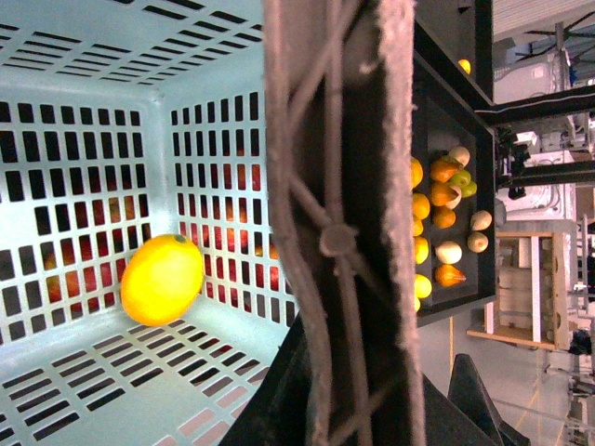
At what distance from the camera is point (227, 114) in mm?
292

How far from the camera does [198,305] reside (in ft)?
1.160

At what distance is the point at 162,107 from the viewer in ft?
1.067

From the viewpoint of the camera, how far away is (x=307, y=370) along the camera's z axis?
0.079 meters

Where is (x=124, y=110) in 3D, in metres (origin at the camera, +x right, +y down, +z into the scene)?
(-0.142, -0.097, 0.303)

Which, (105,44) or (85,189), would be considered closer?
(105,44)

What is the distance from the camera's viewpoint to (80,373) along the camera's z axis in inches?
10.72

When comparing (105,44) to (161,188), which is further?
(161,188)

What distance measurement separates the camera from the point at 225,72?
0.901 ft

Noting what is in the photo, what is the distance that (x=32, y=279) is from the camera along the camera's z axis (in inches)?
10.68

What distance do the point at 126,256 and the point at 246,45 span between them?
0.203m

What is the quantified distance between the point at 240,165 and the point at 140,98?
0.108m

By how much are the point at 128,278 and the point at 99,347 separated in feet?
0.203

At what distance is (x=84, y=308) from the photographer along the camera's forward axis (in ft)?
0.990

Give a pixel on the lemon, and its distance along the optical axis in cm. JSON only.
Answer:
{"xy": [163, 280], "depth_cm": 30.4}

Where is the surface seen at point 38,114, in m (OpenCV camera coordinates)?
(-0.183, -0.080, 0.260)

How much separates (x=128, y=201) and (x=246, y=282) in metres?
0.125

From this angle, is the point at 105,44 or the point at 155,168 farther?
the point at 155,168
